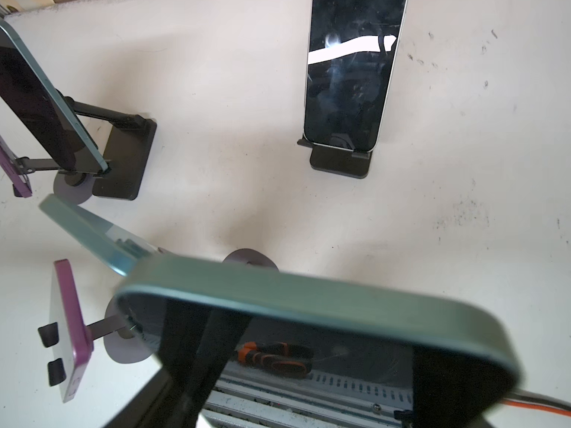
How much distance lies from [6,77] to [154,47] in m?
0.225

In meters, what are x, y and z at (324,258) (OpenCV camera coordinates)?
(0.045, 0.047, 0.280)

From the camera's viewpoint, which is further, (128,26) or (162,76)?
(128,26)

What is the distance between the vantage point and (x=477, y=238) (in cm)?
24.8

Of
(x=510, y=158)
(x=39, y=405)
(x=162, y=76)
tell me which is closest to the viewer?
(x=510, y=158)

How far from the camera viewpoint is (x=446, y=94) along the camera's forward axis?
11.44 inches

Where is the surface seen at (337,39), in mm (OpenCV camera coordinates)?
(44, -135, 202)

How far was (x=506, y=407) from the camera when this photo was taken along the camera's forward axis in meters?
0.214

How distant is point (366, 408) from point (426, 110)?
1.046ft

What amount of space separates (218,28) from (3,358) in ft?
1.719

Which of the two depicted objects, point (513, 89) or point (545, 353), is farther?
point (513, 89)

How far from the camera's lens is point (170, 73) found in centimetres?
40.5

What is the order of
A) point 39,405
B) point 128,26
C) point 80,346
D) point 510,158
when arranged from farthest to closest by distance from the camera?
point 128,26 > point 39,405 > point 510,158 > point 80,346

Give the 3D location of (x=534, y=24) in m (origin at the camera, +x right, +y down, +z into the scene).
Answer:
(0.306, -0.217, 0.285)

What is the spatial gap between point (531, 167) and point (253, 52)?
378 millimetres

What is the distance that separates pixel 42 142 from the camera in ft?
1.003

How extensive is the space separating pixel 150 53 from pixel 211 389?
508mm

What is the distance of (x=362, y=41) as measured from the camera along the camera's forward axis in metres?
0.197

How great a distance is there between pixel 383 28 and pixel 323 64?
0.170 feet

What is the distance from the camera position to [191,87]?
0.388 meters

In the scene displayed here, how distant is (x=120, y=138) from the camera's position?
38.6 cm

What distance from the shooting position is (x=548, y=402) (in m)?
0.207
